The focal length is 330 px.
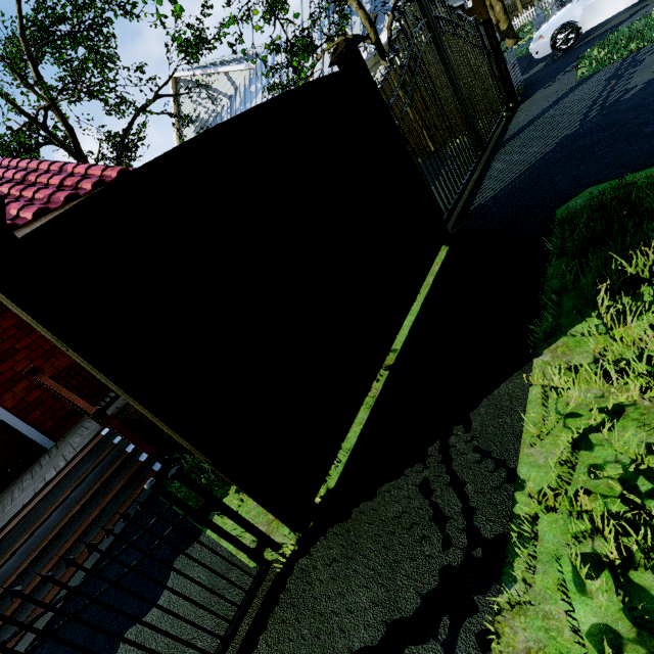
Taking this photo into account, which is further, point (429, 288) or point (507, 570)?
point (429, 288)

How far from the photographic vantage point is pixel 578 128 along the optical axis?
5.00 m

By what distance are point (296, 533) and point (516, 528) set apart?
1469 mm

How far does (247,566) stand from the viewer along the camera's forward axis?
242 centimetres

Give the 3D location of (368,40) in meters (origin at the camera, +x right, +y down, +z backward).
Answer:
(1.07, -7.44, -8.48)

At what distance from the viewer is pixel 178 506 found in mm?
1909

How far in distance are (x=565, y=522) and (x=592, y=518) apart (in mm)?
117

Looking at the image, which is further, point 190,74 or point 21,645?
point 190,74

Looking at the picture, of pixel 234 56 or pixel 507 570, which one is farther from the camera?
pixel 234 56

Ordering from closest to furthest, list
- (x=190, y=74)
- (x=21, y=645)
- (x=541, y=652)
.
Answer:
(x=541, y=652)
(x=21, y=645)
(x=190, y=74)

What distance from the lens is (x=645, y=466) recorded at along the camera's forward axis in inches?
60.0

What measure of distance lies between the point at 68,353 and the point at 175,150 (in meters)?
1.36

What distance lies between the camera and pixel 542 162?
4816 mm

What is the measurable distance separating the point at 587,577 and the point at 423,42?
6871 millimetres

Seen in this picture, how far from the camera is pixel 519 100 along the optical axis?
8.59 metres

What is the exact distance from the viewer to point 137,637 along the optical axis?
248 cm

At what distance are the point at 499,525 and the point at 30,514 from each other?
497cm

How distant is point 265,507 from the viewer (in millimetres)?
2184

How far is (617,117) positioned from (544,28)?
8526 millimetres

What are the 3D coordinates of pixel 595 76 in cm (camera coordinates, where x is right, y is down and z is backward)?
(531, -496, -647)

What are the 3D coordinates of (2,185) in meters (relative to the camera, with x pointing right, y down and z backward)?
(-6.69, -2.92, -6.74)

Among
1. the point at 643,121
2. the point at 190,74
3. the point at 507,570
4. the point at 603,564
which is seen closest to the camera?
the point at 603,564

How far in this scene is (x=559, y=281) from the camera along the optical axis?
281cm
